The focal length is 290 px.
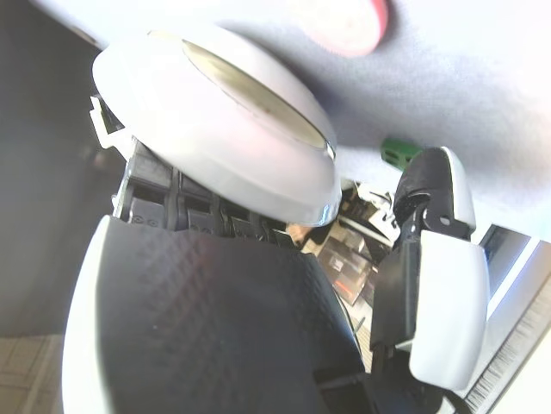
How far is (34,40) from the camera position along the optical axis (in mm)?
627

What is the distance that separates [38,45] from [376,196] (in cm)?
106.6

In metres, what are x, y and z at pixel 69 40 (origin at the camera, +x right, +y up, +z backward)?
(-0.521, 0.452, -0.667)

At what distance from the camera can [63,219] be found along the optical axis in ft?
2.896

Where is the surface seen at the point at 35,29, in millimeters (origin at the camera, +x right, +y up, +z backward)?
(-568, 452, -621)

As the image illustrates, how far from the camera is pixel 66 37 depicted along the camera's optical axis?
0.662 metres

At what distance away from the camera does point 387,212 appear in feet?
3.457

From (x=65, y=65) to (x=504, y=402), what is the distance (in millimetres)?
1102

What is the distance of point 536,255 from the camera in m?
0.412

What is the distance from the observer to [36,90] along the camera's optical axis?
0.675 metres

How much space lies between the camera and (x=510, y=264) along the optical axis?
432 mm

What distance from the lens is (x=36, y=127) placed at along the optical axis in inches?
28.13

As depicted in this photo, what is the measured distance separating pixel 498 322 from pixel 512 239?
134 mm

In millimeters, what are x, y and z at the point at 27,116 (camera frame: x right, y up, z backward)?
(-642, 277, -691)

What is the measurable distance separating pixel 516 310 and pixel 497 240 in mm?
116

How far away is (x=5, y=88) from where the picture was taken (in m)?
0.633
